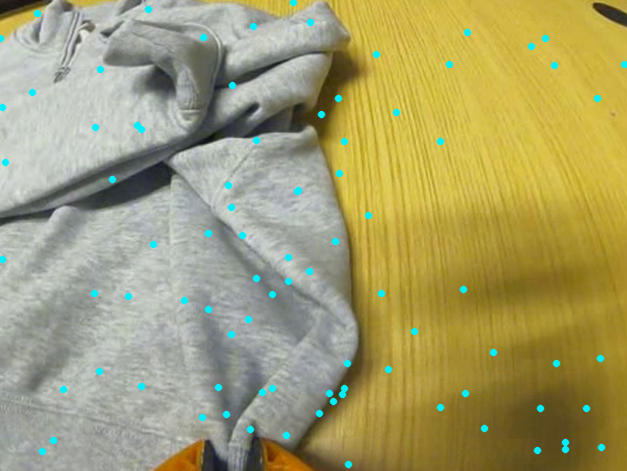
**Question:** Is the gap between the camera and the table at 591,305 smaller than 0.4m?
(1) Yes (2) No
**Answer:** 1

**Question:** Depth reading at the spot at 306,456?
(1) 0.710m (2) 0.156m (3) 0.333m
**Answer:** 2

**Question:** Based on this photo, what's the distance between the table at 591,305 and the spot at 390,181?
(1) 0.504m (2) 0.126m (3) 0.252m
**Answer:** 2

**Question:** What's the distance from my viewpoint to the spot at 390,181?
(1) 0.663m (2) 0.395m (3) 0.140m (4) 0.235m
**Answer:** 4

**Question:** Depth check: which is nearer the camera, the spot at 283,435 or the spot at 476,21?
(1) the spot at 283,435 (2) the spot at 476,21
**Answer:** 1

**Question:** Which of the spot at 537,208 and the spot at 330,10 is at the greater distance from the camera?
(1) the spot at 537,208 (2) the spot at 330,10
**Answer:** 2

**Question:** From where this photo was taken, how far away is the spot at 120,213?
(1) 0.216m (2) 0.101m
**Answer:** 1

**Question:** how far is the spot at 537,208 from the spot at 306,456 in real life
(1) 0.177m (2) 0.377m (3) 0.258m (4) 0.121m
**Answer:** 1

